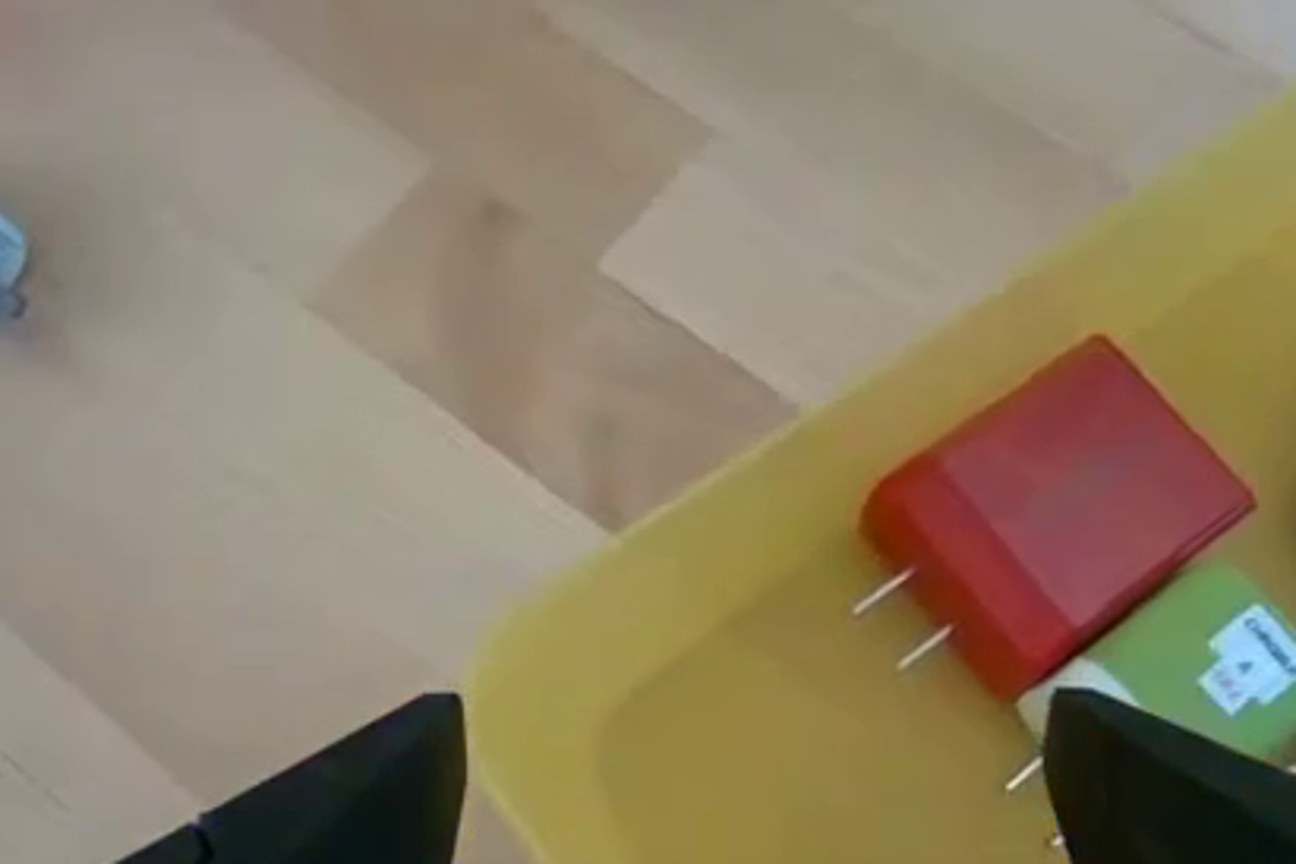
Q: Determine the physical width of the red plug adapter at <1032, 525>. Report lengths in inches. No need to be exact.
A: 2
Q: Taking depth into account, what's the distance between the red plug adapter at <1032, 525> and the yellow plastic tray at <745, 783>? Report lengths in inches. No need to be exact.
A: 3
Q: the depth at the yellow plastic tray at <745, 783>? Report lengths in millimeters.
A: 201
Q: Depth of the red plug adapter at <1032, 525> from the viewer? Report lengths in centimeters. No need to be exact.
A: 18
